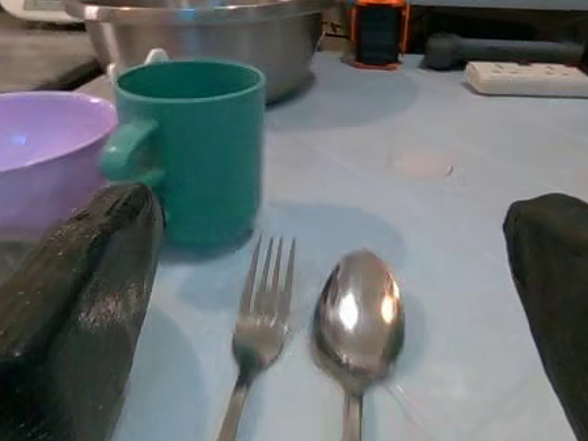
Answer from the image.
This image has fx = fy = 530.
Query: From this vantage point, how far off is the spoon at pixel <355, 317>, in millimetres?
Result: Approx. 225 millimetres
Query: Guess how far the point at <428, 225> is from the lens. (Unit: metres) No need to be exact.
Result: Approx. 0.32 metres
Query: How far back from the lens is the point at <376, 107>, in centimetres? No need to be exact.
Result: Approx. 51 centimetres
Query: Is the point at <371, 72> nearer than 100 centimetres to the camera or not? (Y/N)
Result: Y
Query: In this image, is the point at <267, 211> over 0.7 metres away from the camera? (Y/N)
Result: N
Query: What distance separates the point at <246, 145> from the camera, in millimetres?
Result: Approx. 266 millimetres
